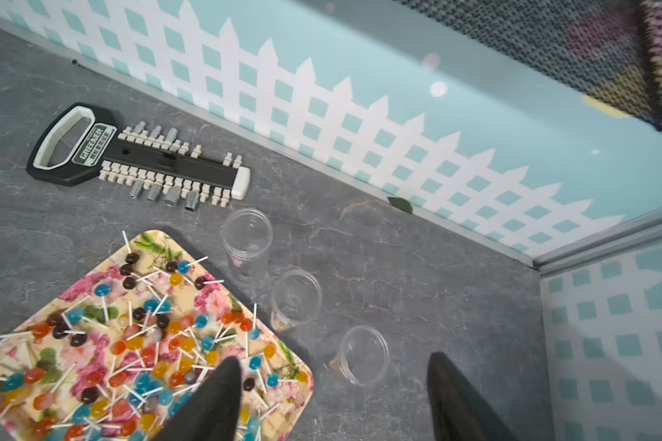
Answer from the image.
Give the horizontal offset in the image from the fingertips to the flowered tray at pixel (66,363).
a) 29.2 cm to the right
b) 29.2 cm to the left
b)

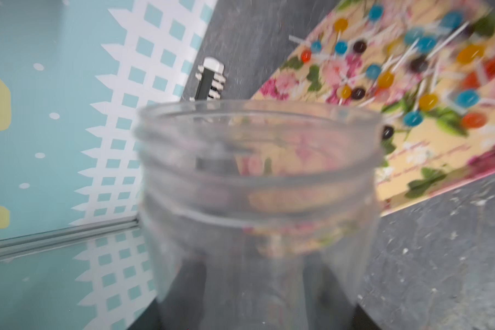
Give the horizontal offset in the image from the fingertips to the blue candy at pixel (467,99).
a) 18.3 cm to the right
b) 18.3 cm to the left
a)

